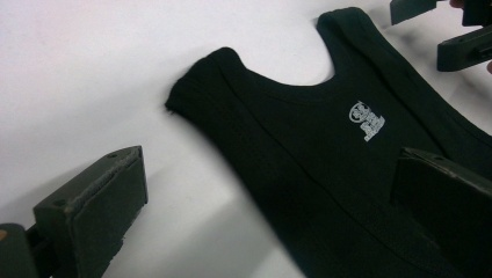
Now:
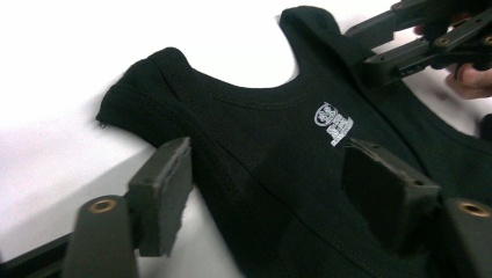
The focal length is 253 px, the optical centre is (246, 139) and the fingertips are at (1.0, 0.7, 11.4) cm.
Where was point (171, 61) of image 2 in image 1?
[227, 60]
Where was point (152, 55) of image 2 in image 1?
[211, 53]
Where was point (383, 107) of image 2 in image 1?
[414, 107]
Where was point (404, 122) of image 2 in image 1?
[433, 121]
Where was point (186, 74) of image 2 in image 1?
[239, 71]
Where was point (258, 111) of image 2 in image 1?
[299, 106]
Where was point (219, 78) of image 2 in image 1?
[266, 75]
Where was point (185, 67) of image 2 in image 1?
[239, 65]
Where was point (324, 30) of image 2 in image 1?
[358, 33]
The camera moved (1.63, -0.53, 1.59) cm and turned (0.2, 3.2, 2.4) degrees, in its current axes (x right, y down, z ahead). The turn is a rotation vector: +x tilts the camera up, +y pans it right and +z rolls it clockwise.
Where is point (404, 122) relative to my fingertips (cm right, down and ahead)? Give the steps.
Match in image 1: (433, 121)
Lens distortion: small
Without the rotation = (433, 121) rotated by (-0.2, -3.2, -2.4) degrees = (411, 115)
Parallax in x = 411 - 404 = 7 px, too small to triangulate
Depth by eye ≈ 19.1 cm
Right of the camera ≈ 12.1 cm
Down from the camera ≈ -1.3 cm
From the fingertips = (right, down, depth) - fingertips = (12.1, -1.3, 19.1) - (1.0, 0.7, 11.4) = (11.1, -2.0, 7.7) cm
Between the fingers? no
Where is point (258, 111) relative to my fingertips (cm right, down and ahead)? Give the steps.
Match in image 1: (299, 106)
Lens distortion: small
Without the rotation = (299, 106) rotated by (-0.2, -3.2, -2.4) degrees = (283, 105)
Parallax in x = 283 - 258 = 25 px
Pixels from centre = 283 - 246 = 37 px
Depth = (focal length × move right - pixels from centre × move ahead) / parallax = (253 × 1.63 - 37 × 1.59) / 25 = (412.39 - 58.83) / 25 = 353.56 / 25 = 14.1 cm
Right of the camera = (x - centre x) × depth / focal length = (258 - 246) × 14.1 / 253 = 0.7 cm
Down from the camera = (y - centre y) × depth / focal length = (111 - 139) × 14.1 / 253 = -1.6 cm
From the fingertips = (right, down, depth) - fingertips = (0.7, -1.6, 14.1) - (1.0, 0.7, 11.4) = (-0.3, -2.3, 2.7) cm
Between the fingers? no
